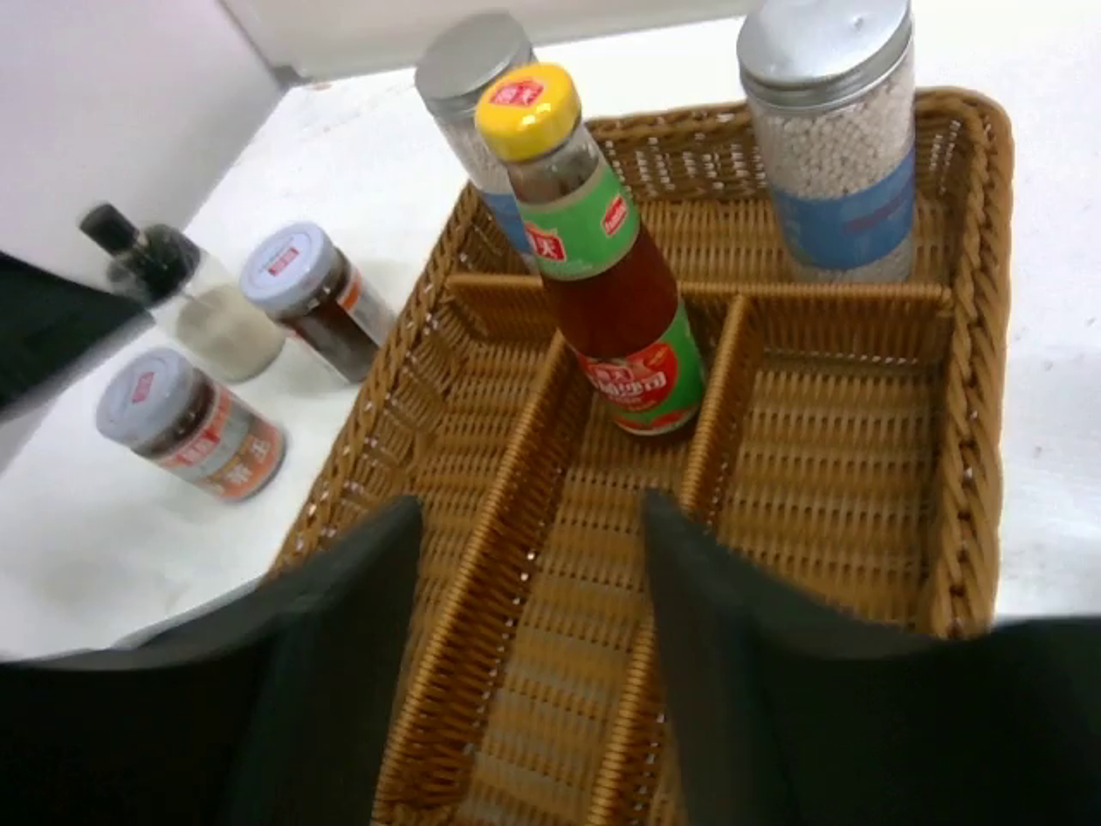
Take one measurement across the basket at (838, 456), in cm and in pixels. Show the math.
Real size: about 29.6 cm
Edges: (329, 457), (996, 457)
Apparent size = 996 - 329 = 667 px
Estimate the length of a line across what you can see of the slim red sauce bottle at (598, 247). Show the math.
Real size: about 4.2 cm
Edges: (542, 276), (643, 225)
Apparent size = sqrt((643 - 542)^2 + (276 - 225)^2) = 113 px
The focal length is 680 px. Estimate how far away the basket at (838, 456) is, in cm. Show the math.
Depth = focal length * real size / apparent size = 680 * 29.6 / 667 = 30.2 cm
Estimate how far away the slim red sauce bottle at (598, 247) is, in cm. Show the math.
Depth = focal length * real size / apparent size = 680 * 4.2 / 113 = 25.3 cm
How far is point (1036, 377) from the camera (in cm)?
30.1
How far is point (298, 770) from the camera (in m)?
0.071
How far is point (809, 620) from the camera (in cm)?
7.6
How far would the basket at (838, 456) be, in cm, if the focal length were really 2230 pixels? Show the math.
Depth = focal length * real size / apparent size = 2230 * 29.6 / 667 = 99.0 cm
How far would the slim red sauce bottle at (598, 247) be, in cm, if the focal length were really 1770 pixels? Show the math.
Depth = focal length * real size / apparent size = 1770 * 4.2 / 113 = 65.8 cm
